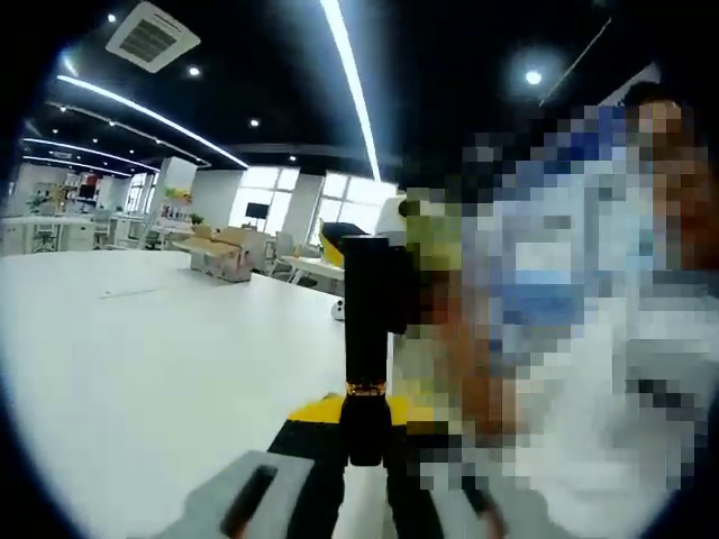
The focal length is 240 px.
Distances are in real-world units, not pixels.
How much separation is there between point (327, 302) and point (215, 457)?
2.285 feet

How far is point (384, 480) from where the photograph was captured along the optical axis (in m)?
0.156

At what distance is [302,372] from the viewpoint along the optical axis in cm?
32.3

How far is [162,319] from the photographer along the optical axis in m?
0.306

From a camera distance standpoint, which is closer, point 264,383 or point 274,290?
point 264,383

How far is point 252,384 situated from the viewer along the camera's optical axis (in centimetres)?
25.1

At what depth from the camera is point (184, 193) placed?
3383 mm

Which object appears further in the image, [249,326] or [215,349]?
[249,326]

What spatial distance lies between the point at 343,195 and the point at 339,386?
4910 mm

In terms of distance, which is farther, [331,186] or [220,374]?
[331,186]

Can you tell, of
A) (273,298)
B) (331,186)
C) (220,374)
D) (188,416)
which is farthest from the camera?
(331,186)

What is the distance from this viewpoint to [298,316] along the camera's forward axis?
57.7 cm

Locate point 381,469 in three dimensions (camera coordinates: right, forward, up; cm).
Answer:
(1.5, 16.9, -17.3)

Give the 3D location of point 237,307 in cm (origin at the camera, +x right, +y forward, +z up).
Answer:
(-30.6, 51.0, -5.8)

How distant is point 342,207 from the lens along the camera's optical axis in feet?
15.718

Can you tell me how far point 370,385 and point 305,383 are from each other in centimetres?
24.4

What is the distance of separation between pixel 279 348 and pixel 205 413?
206mm

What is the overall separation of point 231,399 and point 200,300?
1.185ft

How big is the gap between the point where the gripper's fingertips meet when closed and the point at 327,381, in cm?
22.0

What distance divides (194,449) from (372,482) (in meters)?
0.156

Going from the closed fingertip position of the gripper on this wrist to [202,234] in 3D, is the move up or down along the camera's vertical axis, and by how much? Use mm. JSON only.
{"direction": "up", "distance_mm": 244}

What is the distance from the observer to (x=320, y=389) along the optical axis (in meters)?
0.292

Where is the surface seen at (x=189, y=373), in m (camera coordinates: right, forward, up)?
(-0.217, 0.217, -0.112)

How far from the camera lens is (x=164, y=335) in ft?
0.874

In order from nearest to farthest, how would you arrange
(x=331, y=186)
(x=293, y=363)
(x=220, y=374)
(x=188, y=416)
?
(x=188, y=416) → (x=220, y=374) → (x=293, y=363) → (x=331, y=186)

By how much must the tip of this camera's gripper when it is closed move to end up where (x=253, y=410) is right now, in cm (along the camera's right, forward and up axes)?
(-11.7, 8.2, -8.6)
